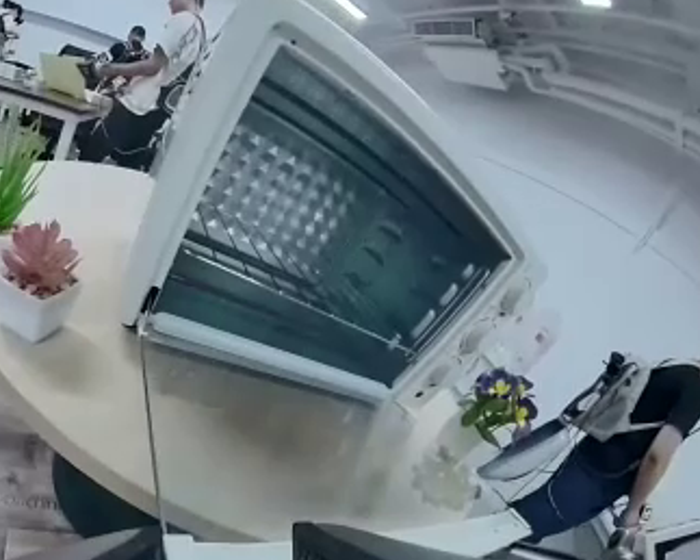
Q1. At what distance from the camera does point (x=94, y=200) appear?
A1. 17.0 inches

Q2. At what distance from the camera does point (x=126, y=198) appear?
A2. 20.7 inches

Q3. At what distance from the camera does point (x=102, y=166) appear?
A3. 24.7 inches

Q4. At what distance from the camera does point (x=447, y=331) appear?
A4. 16.0 inches

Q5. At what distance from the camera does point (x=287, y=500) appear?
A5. 7.8 inches

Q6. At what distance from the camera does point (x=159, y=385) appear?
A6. 8.2 inches

